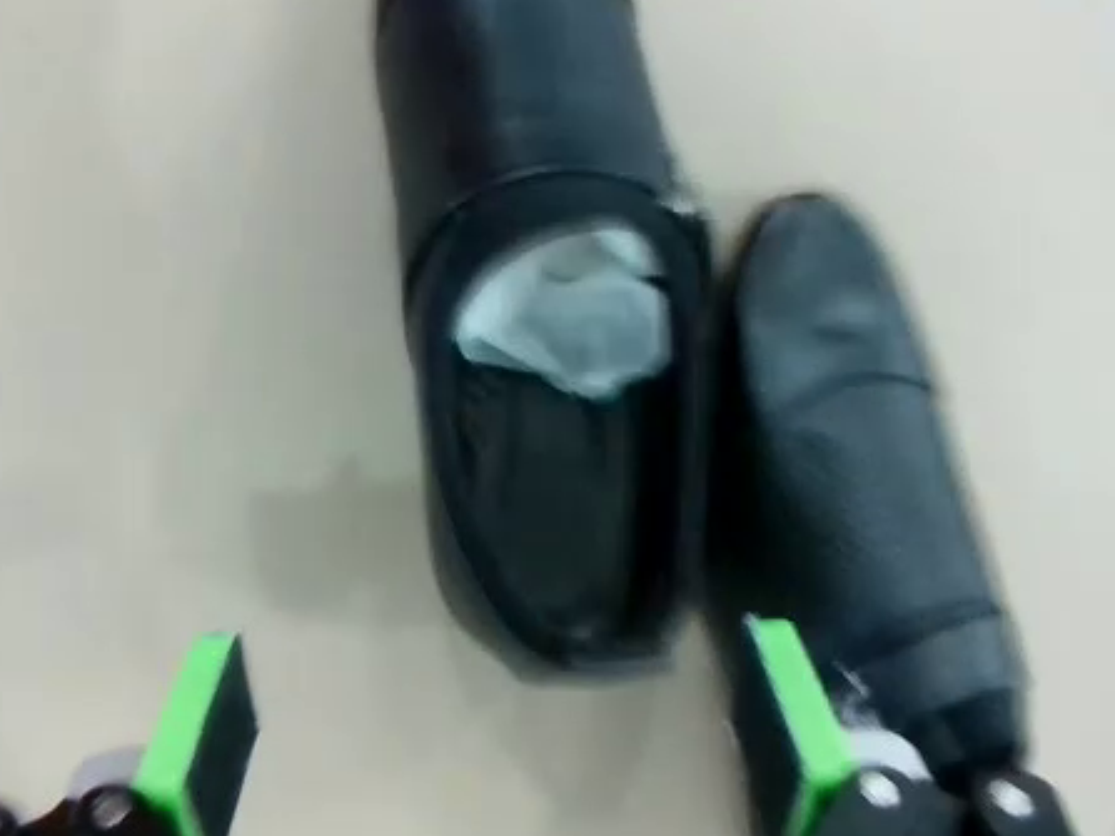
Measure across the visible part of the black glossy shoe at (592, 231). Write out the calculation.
Actual size ~ 7.4 cm
Edge pixels: (402, 253), (700, 219)
Size in the image = sqrt((700 - 402)**2 + (253 - 219)**2) = 300 px
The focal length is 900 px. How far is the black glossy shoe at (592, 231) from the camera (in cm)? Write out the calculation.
Depth = focal length * actual size / size in the image = 900 * 7.4 / 300 = 22.2 cm
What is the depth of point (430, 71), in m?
0.23
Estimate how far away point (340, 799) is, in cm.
28.7
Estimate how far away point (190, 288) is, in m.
0.28
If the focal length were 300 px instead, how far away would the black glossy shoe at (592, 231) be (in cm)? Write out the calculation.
Depth = focal length * actual size / size in the image = 300 * 7.4 / 300 = 7.4 cm
